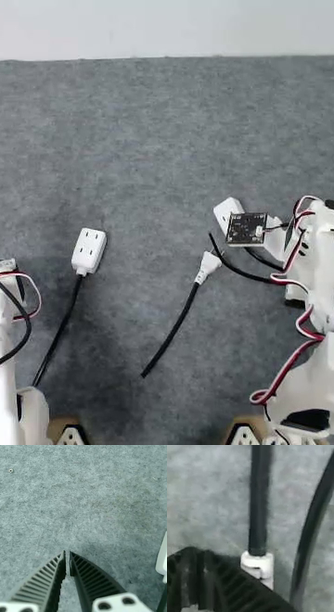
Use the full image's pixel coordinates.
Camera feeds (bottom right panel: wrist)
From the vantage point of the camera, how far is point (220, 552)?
0.12 m

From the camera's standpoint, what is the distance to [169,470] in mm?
103

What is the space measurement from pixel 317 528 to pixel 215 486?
31 millimetres

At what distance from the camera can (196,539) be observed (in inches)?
4.53

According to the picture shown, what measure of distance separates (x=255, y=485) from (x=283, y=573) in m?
0.03

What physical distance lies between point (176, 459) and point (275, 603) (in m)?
0.05

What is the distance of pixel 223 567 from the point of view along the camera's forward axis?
4.45 inches

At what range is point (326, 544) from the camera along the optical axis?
11.3 centimetres

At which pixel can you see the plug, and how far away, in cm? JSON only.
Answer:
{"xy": [257, 566], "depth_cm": 11.4}

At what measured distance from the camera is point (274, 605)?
9.9 centimetres

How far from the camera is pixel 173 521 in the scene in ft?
0.37

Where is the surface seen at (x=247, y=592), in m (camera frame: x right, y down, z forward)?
(-0.001, 0.017, 0.103)

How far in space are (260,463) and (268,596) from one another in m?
0.04

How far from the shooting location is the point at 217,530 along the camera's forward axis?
113 mm

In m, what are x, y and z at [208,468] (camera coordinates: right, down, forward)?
(-0.012, -0.017, 0.102)
